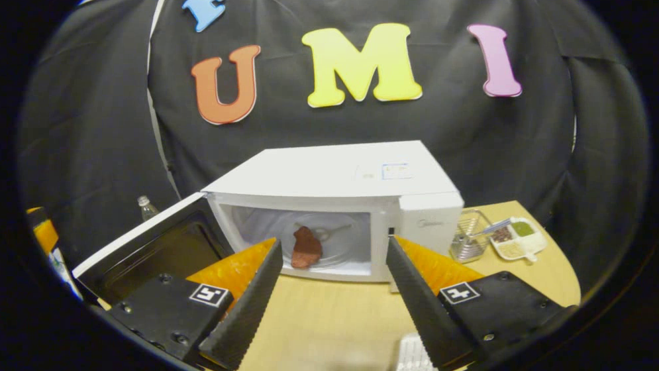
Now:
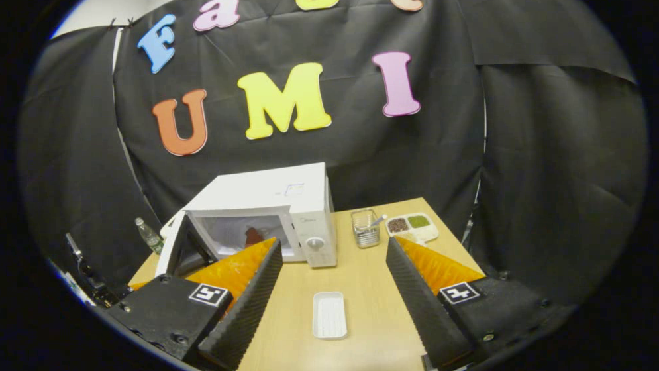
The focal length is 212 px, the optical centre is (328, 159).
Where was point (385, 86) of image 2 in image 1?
[485, 60]
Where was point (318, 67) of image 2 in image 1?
[405, 29]
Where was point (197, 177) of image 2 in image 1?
[236, 153]
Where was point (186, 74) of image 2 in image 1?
[237, 30]
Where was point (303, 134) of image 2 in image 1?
[385, 106]
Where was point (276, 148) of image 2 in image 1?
[347, 121]
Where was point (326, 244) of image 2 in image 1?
hidden
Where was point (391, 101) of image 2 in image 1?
[492, 77]
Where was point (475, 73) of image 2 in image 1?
[562, 64]
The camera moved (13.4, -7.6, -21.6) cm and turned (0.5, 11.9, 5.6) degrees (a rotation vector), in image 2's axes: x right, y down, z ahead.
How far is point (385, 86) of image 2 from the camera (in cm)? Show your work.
Same point in image 1: (485, 60)
Lens distortion: too large to triangulate
Estimated depth ~ 81.9 cm
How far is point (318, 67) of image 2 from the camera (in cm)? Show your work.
Same point in image 1: (405, 29)
Lens distortion: too large to triangulate
Estimated depth ~ 82.6 cm
